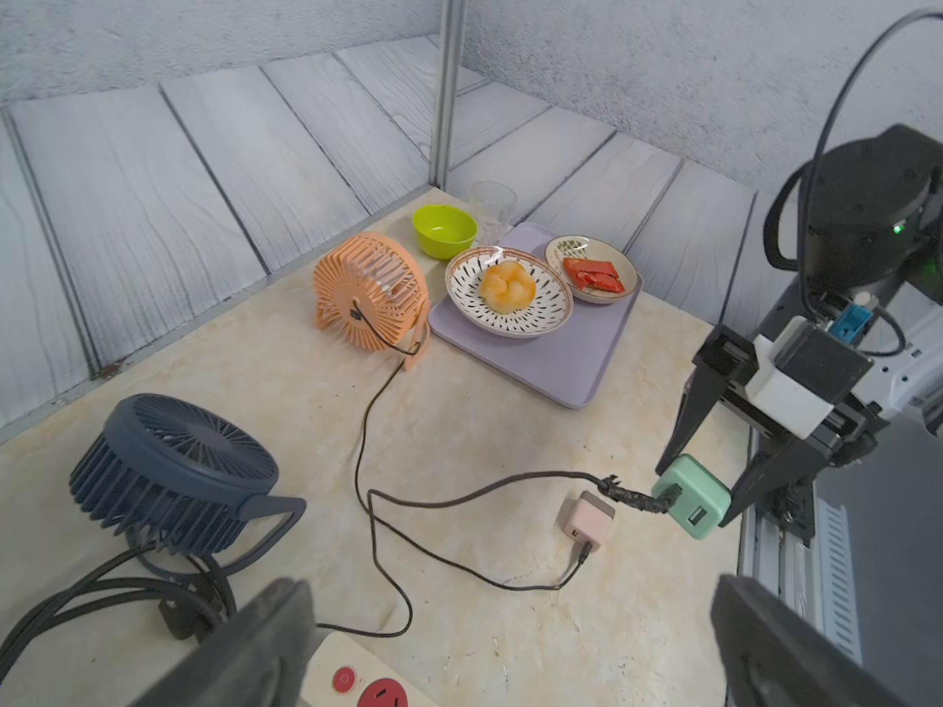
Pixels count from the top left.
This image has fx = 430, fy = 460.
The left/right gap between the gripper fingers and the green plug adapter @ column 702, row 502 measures 123 millimeters right.
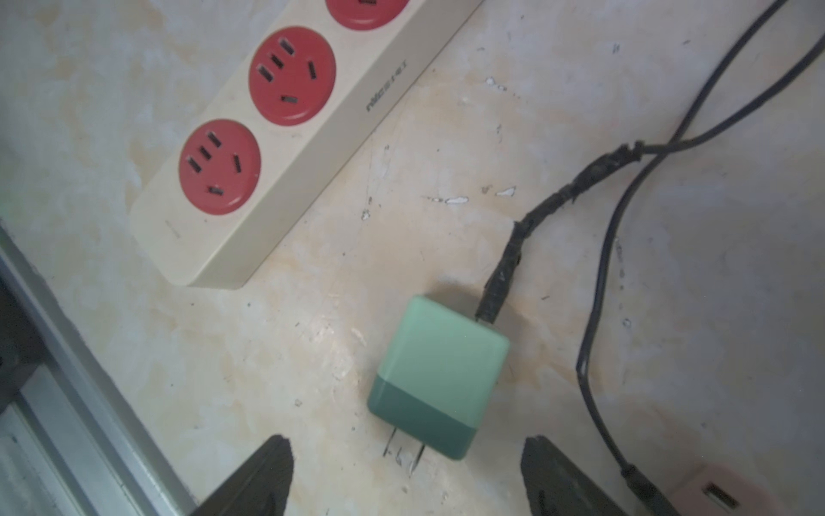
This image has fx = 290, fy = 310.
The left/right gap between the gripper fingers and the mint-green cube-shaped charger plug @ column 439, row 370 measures 10 millimeters right.
